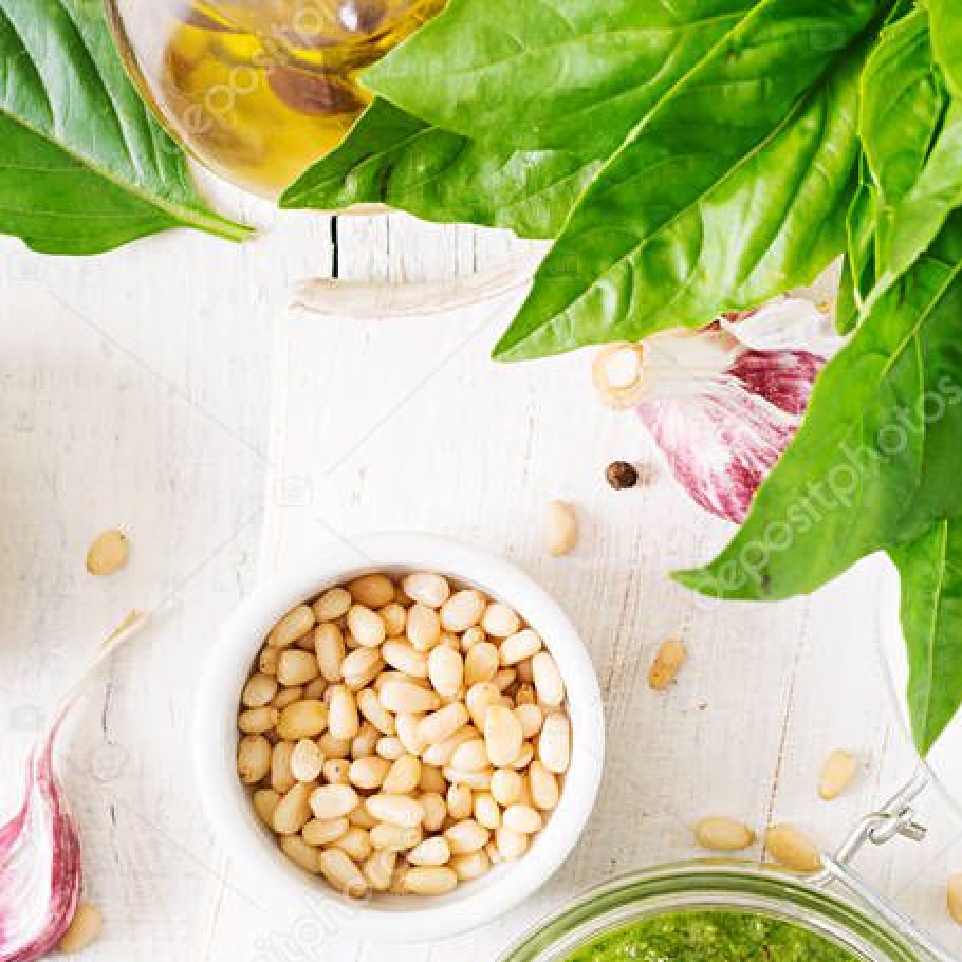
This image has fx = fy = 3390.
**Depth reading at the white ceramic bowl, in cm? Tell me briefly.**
That's 58.3 centimeters.

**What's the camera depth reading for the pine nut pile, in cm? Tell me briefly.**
The depth is 59.8 centimeters.

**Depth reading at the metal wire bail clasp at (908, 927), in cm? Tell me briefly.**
It's 59.9 centimeters away.

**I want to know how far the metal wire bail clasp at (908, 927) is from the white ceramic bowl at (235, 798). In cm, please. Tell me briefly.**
Close to 12.0 centimeters.

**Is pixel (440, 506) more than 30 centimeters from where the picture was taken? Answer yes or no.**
Yes.

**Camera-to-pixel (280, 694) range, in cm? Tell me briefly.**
The camera is 59.6 centimeters from pixel (280, 694).

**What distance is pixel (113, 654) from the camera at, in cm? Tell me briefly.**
62.1 centimeters.

